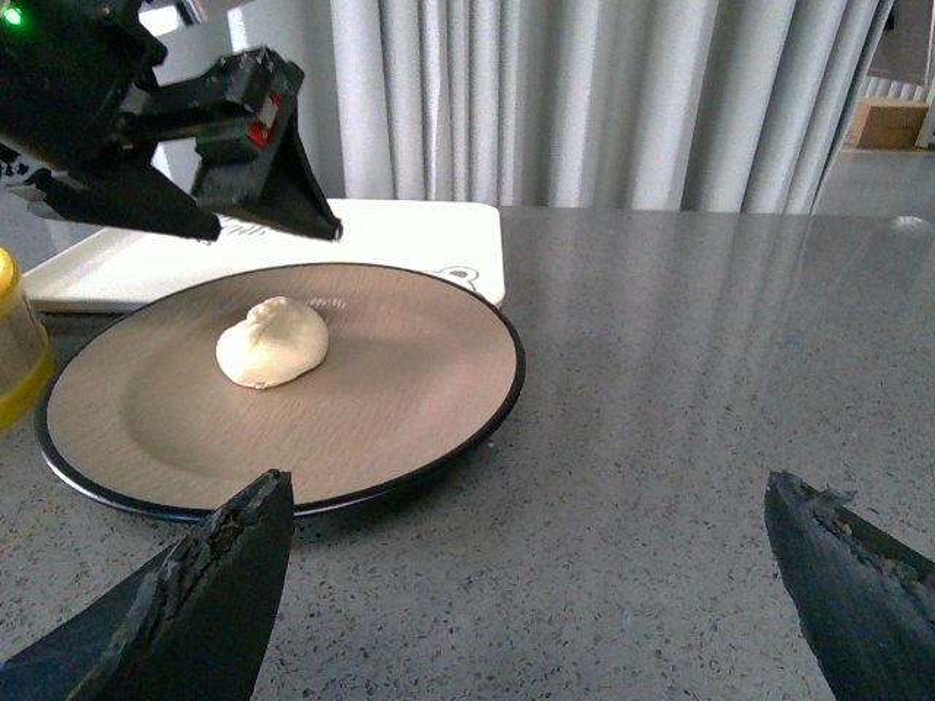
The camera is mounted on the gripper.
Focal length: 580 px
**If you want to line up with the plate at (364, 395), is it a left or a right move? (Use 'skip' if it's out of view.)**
left

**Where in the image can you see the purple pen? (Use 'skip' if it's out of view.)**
skip

